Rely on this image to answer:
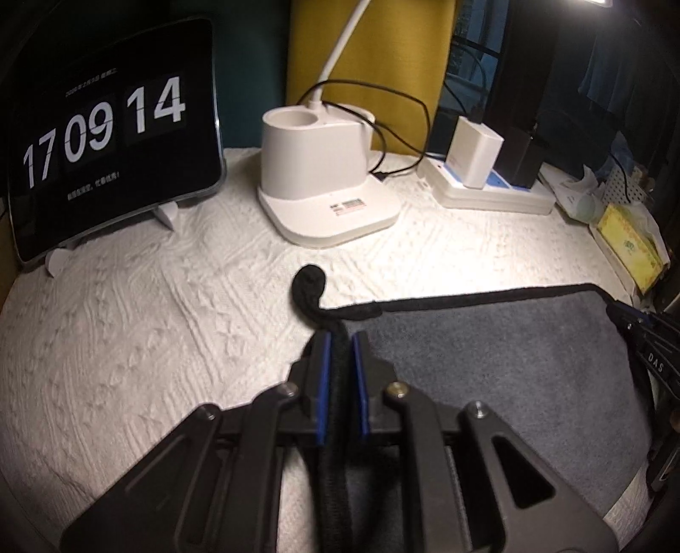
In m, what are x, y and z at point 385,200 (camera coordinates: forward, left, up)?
(0.206, -0.039, 0.061)

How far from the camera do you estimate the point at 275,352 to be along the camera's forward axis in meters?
0.125

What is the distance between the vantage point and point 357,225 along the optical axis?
182mm

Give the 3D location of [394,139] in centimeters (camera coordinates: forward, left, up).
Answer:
(24.8, -6.0, 14.5)

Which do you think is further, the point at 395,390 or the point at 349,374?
the point at 349,374

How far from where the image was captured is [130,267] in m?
0.145

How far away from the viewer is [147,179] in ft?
0.529

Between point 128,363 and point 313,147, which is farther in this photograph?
point 313,147

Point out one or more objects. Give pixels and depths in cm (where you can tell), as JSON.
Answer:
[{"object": "dark grey towel", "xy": [502, 366], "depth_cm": 12.0}, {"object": "tablet clock", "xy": [106, 141]}]

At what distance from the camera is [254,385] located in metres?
0.113

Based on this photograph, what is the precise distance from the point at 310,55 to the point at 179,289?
0.219 meters

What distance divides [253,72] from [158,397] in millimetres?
272

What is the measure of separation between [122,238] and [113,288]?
0.056m

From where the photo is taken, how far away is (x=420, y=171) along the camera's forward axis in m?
0.254

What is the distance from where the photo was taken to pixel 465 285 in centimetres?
16.6

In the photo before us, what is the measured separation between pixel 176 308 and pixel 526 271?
26.4 cm

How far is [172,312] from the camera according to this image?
0.130m

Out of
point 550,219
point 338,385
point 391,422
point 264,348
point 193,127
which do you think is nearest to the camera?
point 391,422
